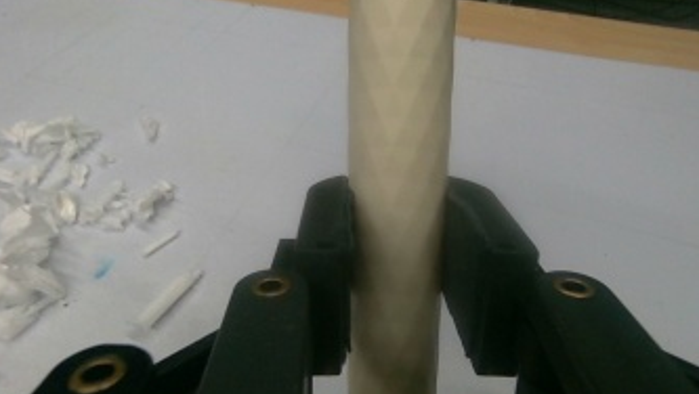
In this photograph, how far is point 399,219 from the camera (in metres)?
0.09

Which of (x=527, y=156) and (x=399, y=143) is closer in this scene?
(x=399, y=143)

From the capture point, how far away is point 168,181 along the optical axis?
0.27m

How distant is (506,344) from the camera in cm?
7.7

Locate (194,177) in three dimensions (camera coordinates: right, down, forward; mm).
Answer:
(-93, -12, 275)

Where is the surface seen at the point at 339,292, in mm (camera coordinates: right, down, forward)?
(-2, 16, 76)

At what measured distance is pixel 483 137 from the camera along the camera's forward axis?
0.28m

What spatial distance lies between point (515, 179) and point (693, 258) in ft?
0.30

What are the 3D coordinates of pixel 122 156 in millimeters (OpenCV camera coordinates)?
(-144, -26, 292)

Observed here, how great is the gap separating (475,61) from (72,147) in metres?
0.28

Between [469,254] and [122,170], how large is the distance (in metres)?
0.26

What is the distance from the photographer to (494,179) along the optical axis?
0.828ft

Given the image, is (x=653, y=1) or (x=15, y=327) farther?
(x=653, y=1)

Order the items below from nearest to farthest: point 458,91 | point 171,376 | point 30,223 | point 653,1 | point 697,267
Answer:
point 171,376 → point 697,267 → point 30,223 → point 458,91 → point 653,1

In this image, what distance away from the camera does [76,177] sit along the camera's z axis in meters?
0.28

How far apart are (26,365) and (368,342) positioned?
18.9cm

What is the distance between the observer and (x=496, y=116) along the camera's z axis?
0.29 meters

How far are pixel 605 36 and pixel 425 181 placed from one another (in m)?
0.36

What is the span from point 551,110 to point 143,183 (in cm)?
25.5

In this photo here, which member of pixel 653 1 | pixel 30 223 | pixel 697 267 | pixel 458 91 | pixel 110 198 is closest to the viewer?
pixel 697 267

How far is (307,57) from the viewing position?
348mm

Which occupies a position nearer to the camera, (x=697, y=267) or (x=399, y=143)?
(x=399, y=143)

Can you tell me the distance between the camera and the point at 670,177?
0.24 meters
